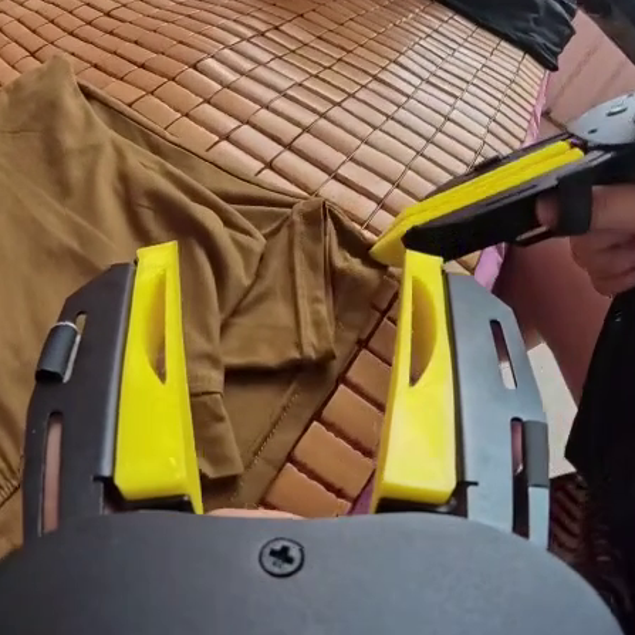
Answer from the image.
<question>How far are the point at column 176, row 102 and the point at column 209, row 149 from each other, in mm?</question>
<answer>59mm</answer>
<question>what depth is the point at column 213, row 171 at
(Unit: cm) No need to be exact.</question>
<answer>24cm</answer>
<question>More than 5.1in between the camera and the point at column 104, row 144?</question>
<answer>Yes</answer>
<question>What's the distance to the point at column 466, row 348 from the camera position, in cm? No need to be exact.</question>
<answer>9cm</answer>
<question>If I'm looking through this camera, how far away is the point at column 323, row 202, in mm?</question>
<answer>233mm</answer>
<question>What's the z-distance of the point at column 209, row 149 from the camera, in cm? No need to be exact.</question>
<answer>25cm</answer>
